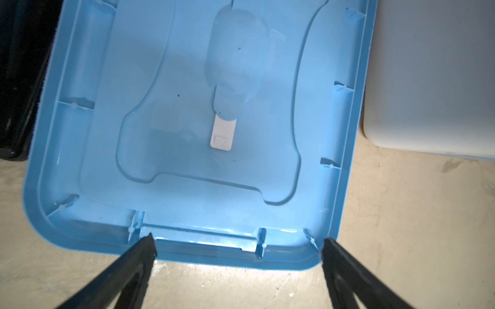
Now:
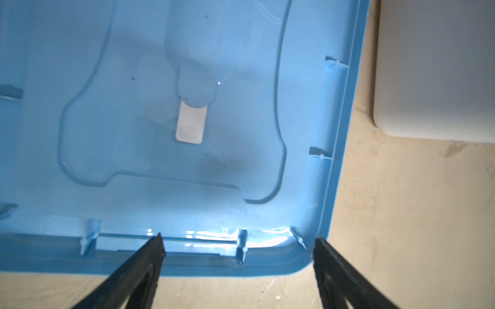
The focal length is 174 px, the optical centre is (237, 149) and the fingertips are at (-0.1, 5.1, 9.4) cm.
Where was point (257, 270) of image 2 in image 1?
[274, 265]
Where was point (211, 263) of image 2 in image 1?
[233, 256]
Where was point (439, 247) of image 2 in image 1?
[440, 257]
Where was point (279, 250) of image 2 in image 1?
[293, 249]
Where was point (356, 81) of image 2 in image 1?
[361, 102]
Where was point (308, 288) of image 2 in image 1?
[318, 288]
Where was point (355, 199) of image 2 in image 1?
[361, 207]
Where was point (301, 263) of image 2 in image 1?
[312, 261]
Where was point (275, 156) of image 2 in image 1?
[291, 164]
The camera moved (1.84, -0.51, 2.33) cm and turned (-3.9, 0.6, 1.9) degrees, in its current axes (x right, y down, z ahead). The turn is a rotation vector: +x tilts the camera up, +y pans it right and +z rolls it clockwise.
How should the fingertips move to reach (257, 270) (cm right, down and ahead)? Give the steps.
Match in image 1: (274, 265)
Lens distortion: small
With the camera's turn undone = (274, 265) rotated by (3.9, -0.6, -1.9) degrees = (274, 247)
Disparity in y = 247 - 270 = -23 px
Pixels from centre = 247 - 149 = 98 px
Depth = (focal length · move down - pixels from centre · move ahead) / disparity = (174 · (-0.51) - 98 · 2.33) / (-23) = (-88.74 - 228.34) / (-23) = -317.08 / (-23) = 13.8 cm
Right of the camera ≈ 1.6 cm
Down from the camera ≈ 9.1 cm
Offset = (right, down, depth) - fingertips = (1.6, 9.1, 13.8) - (-0.1, 5.1, 9.4) = (1.7, 4.0, 4.4) cm
Between the fingers? no
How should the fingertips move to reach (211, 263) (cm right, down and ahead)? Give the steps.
Match in image 1: (233, 256)
Lens distortion: small
With the camera's turn undone = (233, 256) rotated by (3.9, -0.6, -1.9) degrees = (235, 240)
Disparity in x = 235 - 211 = 24 px
Pixels from centre = 235 - 237 = -2 px
Depth = (focal length · move right - pixels from centre · move ahead) / disparity = (174 · 1.84 - (-2) · 2.33) / 24 = (320.16 - (-4.66)) / 24 = 324.82 / 24 = 13.5 cm
Right of the camera ≈ -2.1 cm
Down from the camera ≈ 8.4 cm
Offset = (right, down, depth) - fingertips = (-2.1, 8.4, 13.5) - (-0.1, 5.1, 9.4) = (-2.0, 3.3, 4.1) cm
Between the fingers? no
